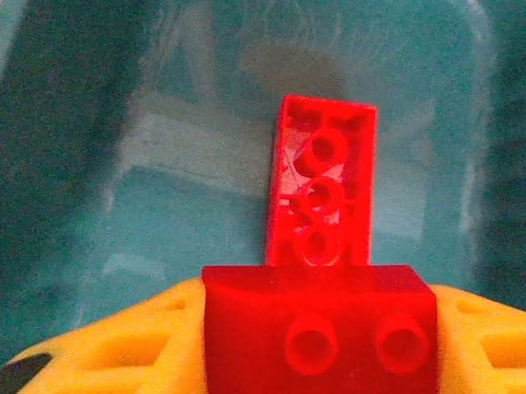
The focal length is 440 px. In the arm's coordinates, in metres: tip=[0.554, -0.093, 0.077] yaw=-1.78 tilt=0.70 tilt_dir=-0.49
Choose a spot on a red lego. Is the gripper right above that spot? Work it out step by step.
Red lego: at (317, 342)
Where the gripper would land: (316, 308)
Offset right in the picture ≈ -0.004 m
Offset up in the picture ≈ -0.003 m
Picture right, in the arm's axes = (cos(yaw), sin(yaw)) = (cos(-1.78), sin(-1.78)) = (-0.208, -0.978)
Picture up, in the arm's axes = (-sin(yaw), cos(yaw)) = (0.978, -0.208)
Move = offset right · picture right + offset up · picture up = -0.004 · (-0.208, -0.978) + (-0.003) · (0.978, -0.208) = (-0.002, 0.005) m
Target = tip + move = (0.554, -0.093) + (-0.002, 0.005) = (0.552, -0.088) m
Distance to move = √((-0.002)² + 0.005²) = 0.005 m
Lined up (within 0.02 m)? 0.005 < 0.02, so yes
